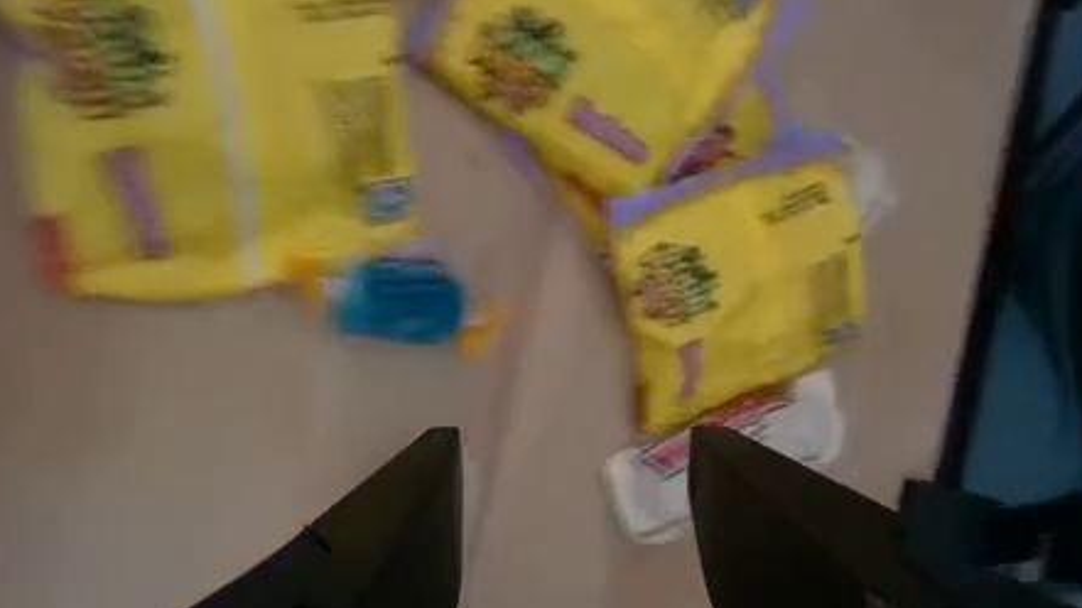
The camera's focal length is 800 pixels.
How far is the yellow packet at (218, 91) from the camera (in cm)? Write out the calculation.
Physical span ≈ 7.3 cm
Endpoints: (18, 110), (399, 75)
Span in pixels = sqrt((399 - 18)^2 + (110 - 75)^2) = 383 px
Depth = focal length * physical span / span in pixels = 800 * 7.3 / 383 = 15.2 cm
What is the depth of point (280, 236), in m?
0.168
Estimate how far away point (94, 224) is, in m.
0.148
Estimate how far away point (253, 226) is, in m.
0.164
